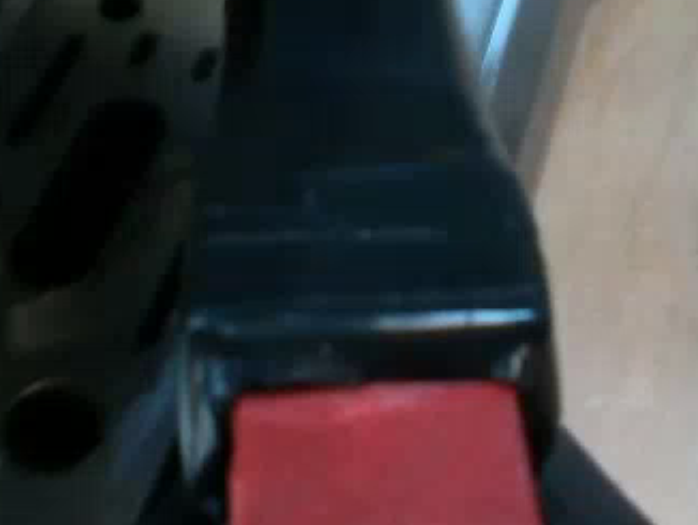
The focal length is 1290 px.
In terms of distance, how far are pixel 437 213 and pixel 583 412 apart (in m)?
0.232

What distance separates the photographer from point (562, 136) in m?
0.373

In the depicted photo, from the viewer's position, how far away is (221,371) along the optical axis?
8.6cm

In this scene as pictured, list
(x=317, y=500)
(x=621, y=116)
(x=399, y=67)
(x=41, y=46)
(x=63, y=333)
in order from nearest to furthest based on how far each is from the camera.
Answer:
(x=317, y=500) < (x=399, y=67) < (x=63, y=333) < (x=41, y=46) < (x=621, y=116)

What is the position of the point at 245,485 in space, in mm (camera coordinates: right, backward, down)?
(-7, -82, 14)

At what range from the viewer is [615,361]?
1.069ft

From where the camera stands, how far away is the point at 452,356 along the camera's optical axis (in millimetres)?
88

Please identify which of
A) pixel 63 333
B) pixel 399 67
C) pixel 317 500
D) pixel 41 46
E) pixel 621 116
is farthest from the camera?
pixel 621 116

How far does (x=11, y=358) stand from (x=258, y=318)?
17.7 cm

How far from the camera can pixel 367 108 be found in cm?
10.2

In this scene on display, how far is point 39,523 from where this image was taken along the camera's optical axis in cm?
23.0

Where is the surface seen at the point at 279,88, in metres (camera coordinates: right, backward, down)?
(-0.006, -0.103, -0.014)

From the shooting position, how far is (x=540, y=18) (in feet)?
1.058

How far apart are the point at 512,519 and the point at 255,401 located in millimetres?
18

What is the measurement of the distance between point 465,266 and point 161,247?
187mm

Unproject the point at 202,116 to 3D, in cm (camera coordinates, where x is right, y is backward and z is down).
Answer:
(-3.4, -29.5, -3.3)

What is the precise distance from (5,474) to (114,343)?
0.034m

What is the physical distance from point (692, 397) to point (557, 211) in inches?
2.55

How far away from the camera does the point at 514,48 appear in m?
0.314

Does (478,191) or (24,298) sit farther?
(24,298)

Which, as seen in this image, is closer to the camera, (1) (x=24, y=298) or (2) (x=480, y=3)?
(1) (x=24, y=298)

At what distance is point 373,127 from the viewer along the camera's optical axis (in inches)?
3.94

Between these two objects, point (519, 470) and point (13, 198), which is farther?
point (13, 198)
